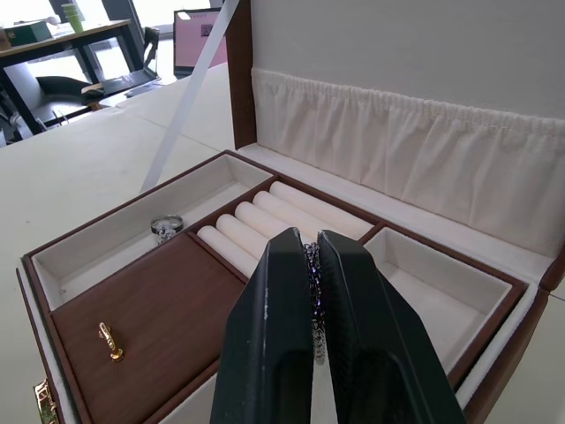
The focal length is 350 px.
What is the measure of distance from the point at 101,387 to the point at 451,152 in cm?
21.8

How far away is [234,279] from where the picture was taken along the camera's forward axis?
0.629 feet

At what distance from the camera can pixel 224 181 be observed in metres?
0.31

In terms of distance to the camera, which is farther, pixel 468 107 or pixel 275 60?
pixel 275 60

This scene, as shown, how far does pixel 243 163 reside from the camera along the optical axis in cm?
30.1

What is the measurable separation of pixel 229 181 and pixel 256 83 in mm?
88

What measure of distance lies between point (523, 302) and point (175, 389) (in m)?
0.15

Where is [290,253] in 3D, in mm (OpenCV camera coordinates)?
(2, 10, 76)

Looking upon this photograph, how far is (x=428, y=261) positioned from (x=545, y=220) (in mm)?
63

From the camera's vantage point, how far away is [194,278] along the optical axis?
0.639ft

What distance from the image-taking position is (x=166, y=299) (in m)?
0.18

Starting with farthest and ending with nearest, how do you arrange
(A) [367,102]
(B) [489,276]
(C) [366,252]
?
(A) [367,102] → (B) [489,276] → (C) [366,252]

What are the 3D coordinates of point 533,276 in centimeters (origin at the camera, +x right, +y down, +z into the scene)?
(12.9, 3.4, 17.5)

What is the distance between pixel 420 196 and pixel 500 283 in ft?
0.26

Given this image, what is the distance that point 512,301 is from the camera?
15.4 cm

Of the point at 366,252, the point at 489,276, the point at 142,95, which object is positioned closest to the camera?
the point at 366,252

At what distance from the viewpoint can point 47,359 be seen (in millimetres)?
155

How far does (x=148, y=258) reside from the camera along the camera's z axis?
21.3 centimetres

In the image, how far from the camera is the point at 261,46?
28.5 cm

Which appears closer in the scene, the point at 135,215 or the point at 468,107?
the point at 468,107

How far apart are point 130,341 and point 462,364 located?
143mm

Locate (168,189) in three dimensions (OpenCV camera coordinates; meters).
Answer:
(-0.092, -0.016, 0.280)

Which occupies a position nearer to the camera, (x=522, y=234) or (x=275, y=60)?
(x=522, y=234)
